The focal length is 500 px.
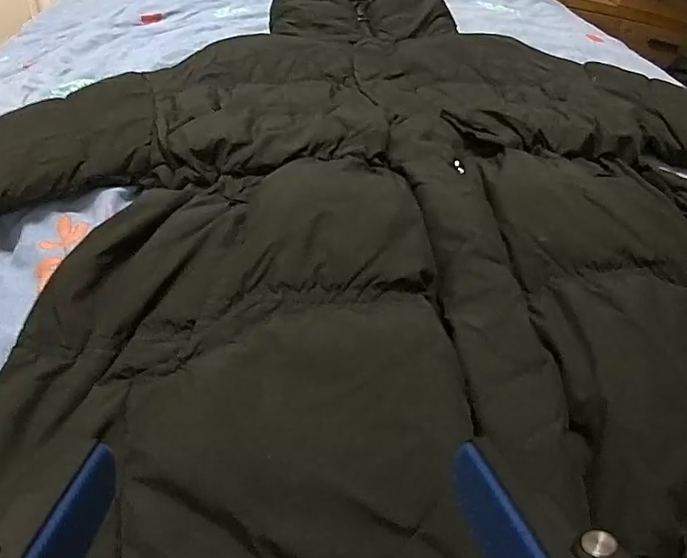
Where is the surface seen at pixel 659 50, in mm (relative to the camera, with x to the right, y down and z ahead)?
(1297, -923, 1540)

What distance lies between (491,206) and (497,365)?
0.422 ft

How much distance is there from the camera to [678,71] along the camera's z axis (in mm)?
1361

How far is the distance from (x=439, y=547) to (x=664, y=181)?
1.186 feet

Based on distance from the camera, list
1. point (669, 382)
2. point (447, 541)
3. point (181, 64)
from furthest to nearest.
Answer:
point (181, 64), point (669, 382), point (447, 541)

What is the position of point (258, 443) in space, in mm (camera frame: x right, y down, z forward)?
(-35, 69, 196)

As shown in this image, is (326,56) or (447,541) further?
(326,56)

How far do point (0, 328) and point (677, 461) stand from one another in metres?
0.430

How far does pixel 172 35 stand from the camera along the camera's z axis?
28.03 inches

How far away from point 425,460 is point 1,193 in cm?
38.7

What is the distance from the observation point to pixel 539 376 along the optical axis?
0.215 meters

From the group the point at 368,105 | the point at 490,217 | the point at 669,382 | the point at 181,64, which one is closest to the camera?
the point at 669,382

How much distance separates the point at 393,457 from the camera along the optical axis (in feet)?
0.640

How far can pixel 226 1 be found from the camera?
2.880 ft

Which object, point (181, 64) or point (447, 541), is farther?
point (181, 64)

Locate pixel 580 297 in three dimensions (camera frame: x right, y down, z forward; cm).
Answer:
(12.8, 0.9, 24.6)

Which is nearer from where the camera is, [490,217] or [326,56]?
[490,217]

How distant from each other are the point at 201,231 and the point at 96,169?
0.156m

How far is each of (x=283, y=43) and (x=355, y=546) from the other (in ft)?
1.758

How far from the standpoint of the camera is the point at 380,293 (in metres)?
0.257

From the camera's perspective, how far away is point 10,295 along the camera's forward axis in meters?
0.320

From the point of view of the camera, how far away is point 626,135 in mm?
370

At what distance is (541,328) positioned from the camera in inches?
9.32
